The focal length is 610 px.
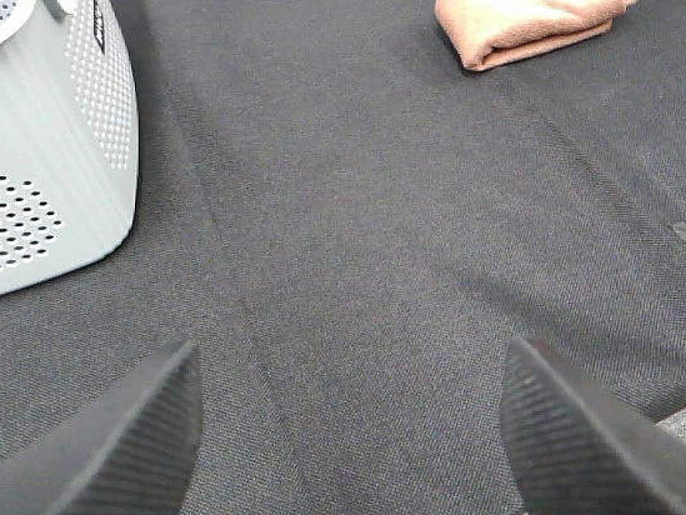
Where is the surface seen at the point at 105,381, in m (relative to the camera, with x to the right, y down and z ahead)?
(-0.137, 0.071, 0.364)

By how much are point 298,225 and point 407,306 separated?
100 millimetres

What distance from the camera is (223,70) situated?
545 millimetres

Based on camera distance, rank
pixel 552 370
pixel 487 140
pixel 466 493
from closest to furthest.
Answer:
pixel 552 370 < pixel 466 493 < pixel 487 140

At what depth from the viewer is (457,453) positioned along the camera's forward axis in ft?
1.065

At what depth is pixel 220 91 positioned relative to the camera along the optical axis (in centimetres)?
52.7

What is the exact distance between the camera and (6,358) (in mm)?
380

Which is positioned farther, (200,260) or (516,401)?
(200,260)

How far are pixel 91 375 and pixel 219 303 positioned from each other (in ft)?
0.271

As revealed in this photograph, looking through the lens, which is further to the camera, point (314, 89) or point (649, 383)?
point (314, 89)

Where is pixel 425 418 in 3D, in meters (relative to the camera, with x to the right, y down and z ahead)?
(0.044, 0.086, 0.337)

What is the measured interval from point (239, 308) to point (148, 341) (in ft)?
0.187

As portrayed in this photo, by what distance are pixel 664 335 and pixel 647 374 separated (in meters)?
0.029

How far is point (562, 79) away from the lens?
1.648ft

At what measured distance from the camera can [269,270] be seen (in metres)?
0.405

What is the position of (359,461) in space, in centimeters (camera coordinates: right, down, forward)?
(0.8, 10.5, 32.5)

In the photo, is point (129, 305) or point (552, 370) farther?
point (129, 305)

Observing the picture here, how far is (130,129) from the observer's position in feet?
1.474

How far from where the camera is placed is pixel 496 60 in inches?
20.32

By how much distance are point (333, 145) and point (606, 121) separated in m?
0.211

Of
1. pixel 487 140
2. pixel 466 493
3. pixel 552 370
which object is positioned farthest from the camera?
pixel 487 140

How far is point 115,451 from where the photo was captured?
0.270 ft

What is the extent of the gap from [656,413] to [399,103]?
0.294 m
